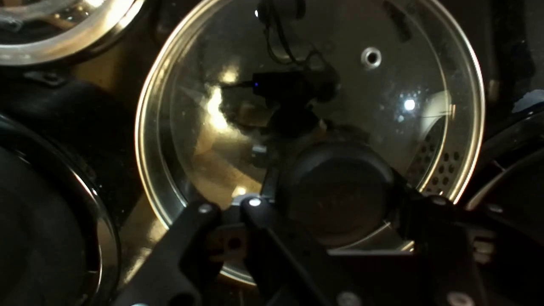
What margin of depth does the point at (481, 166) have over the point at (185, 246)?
The point at (481, 166) is farther by 134 mm.
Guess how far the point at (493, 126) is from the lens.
Depth: 224 mm.
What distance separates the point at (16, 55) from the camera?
Estimated at 170 mm.
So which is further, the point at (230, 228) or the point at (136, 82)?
The point at (136, 82) is deeper.
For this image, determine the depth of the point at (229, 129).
Its depth is about 215 mm.
